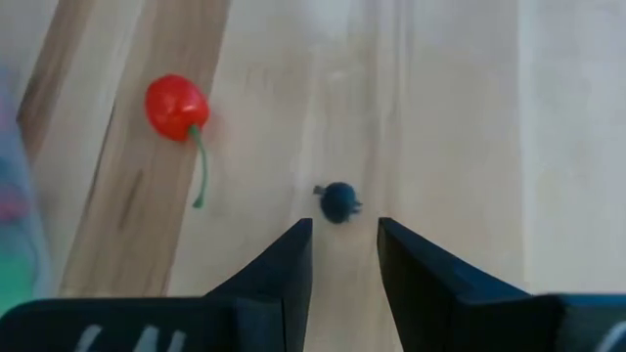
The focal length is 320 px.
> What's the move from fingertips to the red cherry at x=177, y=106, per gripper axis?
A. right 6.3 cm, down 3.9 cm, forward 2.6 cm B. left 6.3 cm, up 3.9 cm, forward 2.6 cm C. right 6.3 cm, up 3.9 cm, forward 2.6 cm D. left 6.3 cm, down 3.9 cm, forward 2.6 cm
B.
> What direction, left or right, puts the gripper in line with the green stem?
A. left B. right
A.
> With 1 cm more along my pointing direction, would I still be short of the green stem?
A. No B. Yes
B.
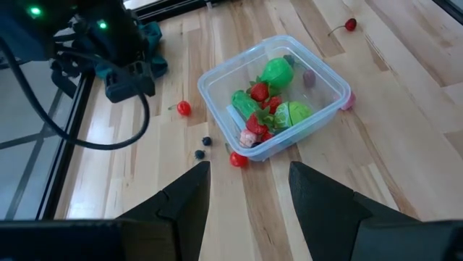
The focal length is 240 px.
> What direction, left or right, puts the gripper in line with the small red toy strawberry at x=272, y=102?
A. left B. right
B.
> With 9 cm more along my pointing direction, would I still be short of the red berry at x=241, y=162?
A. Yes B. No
A.
